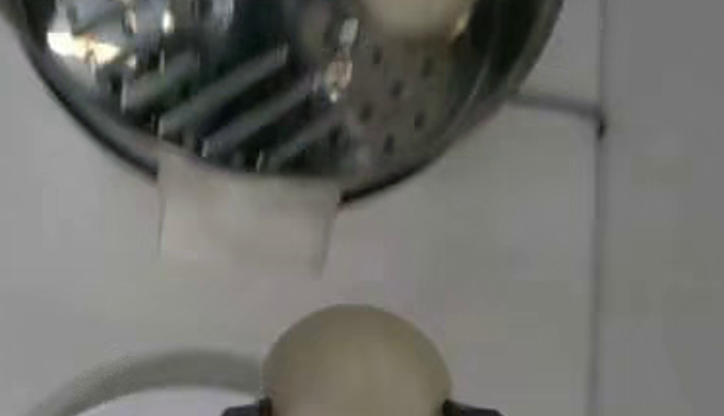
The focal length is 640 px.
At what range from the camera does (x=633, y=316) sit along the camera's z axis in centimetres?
60.7

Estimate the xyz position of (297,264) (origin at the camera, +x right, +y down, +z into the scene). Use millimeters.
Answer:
(-55, 48, 530)

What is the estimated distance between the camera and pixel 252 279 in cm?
51.9

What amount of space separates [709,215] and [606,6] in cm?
23.2

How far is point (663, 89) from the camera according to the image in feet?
2.169

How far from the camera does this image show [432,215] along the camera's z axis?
57.3 centimetres

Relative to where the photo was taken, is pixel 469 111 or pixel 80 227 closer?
pixel 469 111

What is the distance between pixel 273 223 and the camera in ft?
1.676

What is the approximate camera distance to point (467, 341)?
21.99 inches

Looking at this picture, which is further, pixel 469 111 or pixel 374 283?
pixel 374 283

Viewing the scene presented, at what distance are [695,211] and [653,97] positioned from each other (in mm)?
121

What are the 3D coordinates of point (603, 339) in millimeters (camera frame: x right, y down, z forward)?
(224, 123, 593)

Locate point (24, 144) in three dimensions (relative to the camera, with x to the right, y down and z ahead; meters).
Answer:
(-0.267, -0.050, 0.492)

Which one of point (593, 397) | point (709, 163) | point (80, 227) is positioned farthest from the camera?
point (709, 163)

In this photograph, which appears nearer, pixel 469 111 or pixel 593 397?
pixel 469 111

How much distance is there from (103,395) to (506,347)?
1.131 feet

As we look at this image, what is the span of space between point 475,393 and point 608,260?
7.29 inches

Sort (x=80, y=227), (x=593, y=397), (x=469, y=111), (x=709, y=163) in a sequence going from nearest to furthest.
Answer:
(x=469, y=111)
(x=80, y=227)
(x=593, y=397)
(x=709, y=163)

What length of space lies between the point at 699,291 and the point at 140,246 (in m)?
0.529

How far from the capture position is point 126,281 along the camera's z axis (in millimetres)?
491

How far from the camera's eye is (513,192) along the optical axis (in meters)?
0.599

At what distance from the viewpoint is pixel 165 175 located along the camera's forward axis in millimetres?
499

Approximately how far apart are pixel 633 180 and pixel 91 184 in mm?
499
